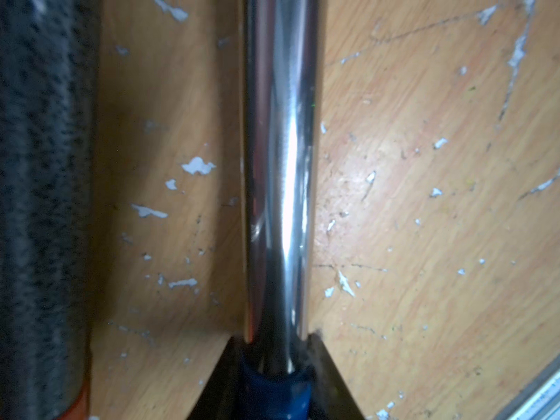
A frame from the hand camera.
<question>camera to the spot at pixel <347, 60> distance pls
Answer in a sentence.</question>
<answer>Along the camera's viewing axis, the spot at pixel <347, 60> is 0.081m out.</answer>
<question>For this image, determine the depth of the spot at pixel <380, 127>. Answer in a sentence.</question>
<answer>The estimated depth of the spot at pixel <380, 127> from the camera is 0.088m.</answer>
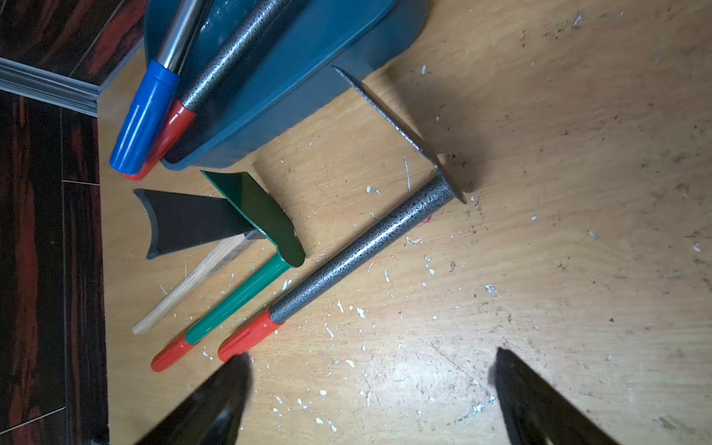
<question>camera to the spot at pixel <203, 333> distance pls
Answer in a sentence.</question>
<answer>Along the camera's viewing axis, the spot at pixel <203, 333> is 0.369m out.</answer>
<question>For this image, determine the depth of the spot at pixel <175, 64>. Answer in a sentence.</question>
<answer>The estimated depth of the spot at pixel <175, 64> from the camera is 0.263m.</answer>
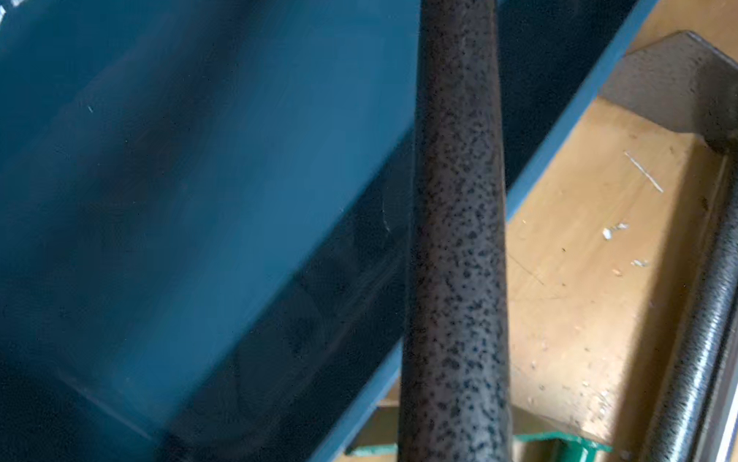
<question>camera to the spot at pixel <701, 332> distance pls
Answer in a sentence.</question>
<answer>Along the camera's viewing axis, the spot at pixel <701, 332> is 0.236m out.</answer>
<question>For this image, determine the depth of the spot at pixel <39, 122>. Answer in a sentence.</question>
<answer>The estimated depth of the spot at pixel <39, 122> from the camera is 0.256m.</answer>
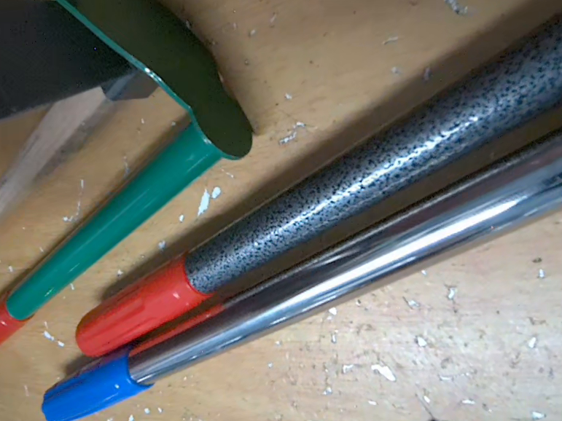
<question>camera to the spot at pixel <502, 336> distance pls
Answer in a sentence.</question>
<answer>Along the camera's viewing axis, the spot at pixel <502, 336> is 0.194m out.</answer>
<question>For this image, determine the depth of the spot at pixel <404, 273>. Answer in a sentence.</question>
<answer>The estimated depth of the spot at pixel <404, 273> from the camera is 0.186m.</answer>
